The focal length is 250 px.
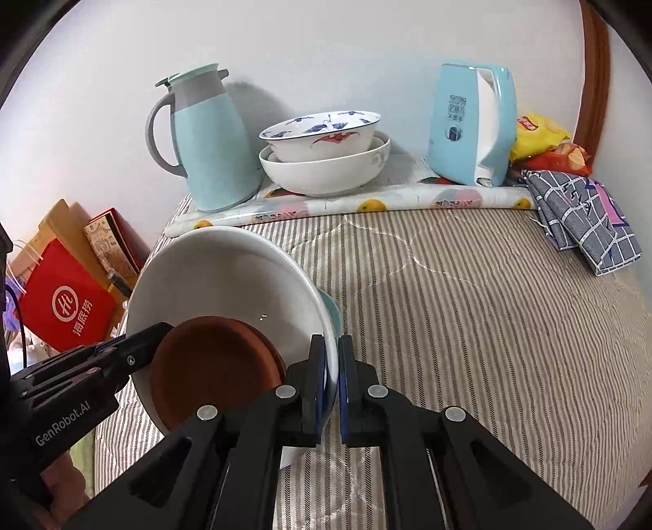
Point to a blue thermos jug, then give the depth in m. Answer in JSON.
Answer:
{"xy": [208, 142], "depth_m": 0.294}

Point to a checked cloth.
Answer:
(587,220)

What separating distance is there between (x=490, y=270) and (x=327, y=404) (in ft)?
0.83

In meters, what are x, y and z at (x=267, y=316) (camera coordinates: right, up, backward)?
(-0.037, -0.023, -0.142)

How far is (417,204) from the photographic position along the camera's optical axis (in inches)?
12.24

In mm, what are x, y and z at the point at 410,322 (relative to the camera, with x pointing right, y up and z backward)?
(75, -42, -226)

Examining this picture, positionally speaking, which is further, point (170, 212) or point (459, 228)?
point (170, 212)

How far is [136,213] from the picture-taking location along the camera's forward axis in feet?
1.67

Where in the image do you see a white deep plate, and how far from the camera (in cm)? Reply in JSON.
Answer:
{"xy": [220, 268], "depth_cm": 13.6}

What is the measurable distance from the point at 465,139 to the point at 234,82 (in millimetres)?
394

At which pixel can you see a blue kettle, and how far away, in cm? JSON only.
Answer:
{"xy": [468, 122], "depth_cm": 26.6}

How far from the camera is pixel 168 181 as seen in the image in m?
0.46

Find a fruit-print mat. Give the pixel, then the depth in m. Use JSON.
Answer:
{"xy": [366, 203], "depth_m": 0.312}

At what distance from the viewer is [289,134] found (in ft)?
1.21

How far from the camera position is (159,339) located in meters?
0.11

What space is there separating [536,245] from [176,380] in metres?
0.41

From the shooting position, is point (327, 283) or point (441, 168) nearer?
point (327, 283)

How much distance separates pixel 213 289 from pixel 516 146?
50.3 centimetres

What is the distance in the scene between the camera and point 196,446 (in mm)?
50

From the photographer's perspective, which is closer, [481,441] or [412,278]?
[481,441]

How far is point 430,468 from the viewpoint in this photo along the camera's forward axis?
45 millimetres

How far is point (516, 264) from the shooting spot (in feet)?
0.82
